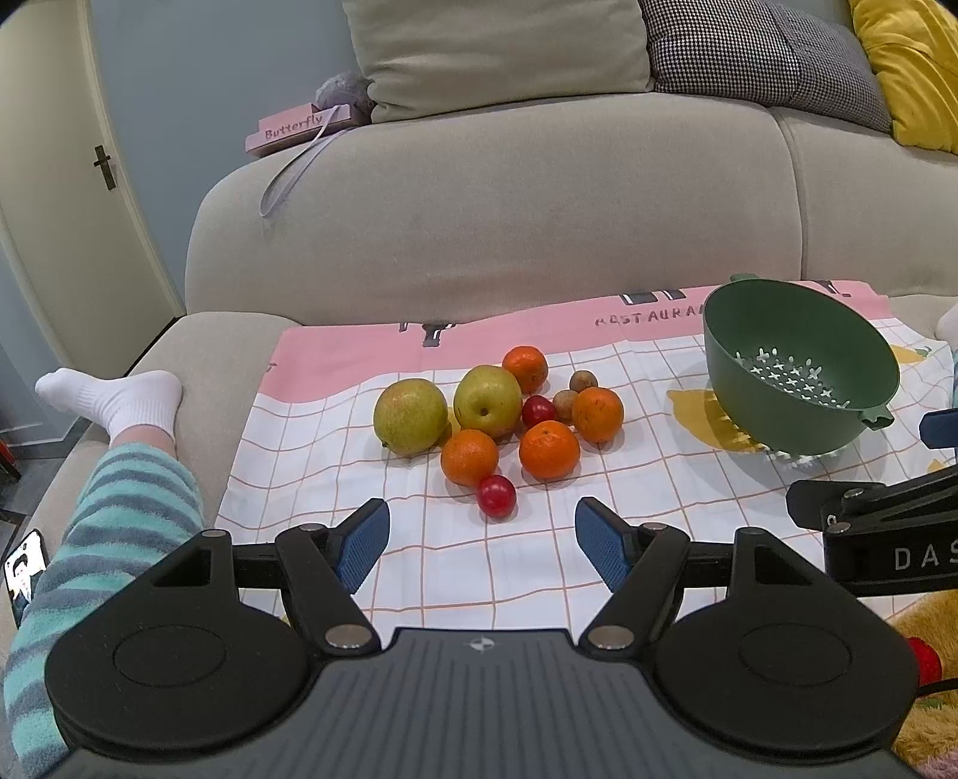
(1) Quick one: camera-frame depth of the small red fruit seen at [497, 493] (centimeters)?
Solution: Approximately 32.0 cm.
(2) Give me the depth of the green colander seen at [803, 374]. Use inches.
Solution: It's roughly 14.8 in from the lens.
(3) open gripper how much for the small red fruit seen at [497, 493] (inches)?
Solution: 1.1 in wide.
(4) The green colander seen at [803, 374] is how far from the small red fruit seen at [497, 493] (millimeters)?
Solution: Roughly 341 mm.
